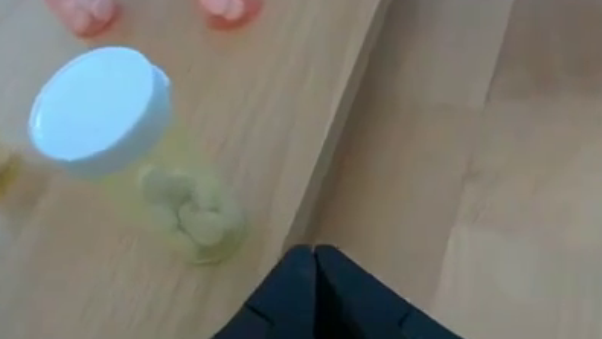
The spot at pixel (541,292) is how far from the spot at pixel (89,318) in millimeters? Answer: 155mm
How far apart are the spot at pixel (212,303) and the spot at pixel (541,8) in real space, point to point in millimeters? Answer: 213mm
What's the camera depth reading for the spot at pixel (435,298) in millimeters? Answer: 185mm
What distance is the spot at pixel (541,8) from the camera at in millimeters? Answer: 250mm
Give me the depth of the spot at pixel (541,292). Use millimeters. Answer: 179mm
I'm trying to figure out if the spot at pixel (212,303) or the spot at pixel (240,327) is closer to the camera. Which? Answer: the spot at pixel (240,327)
